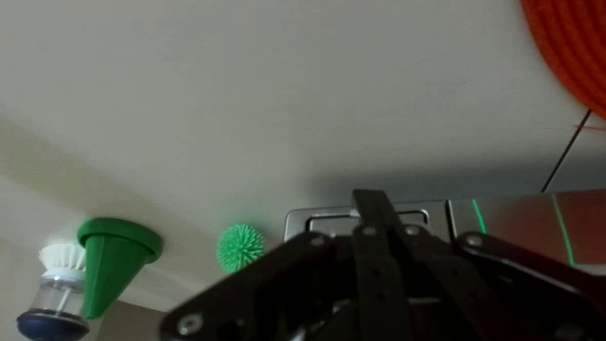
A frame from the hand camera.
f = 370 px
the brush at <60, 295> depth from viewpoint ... 33.3 centimeters
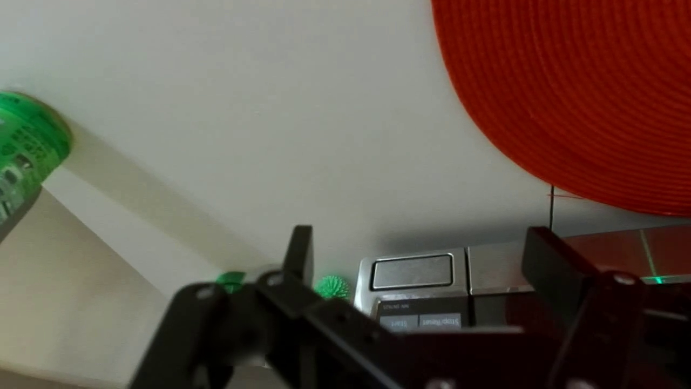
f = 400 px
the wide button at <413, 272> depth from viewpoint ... 30.6 centimeters
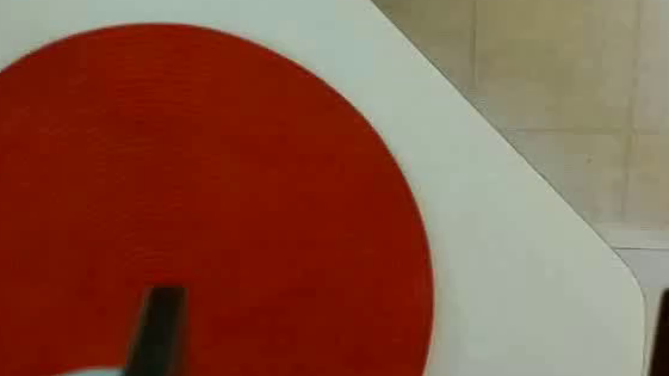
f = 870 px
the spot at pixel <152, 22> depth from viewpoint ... 56.5 centimeters
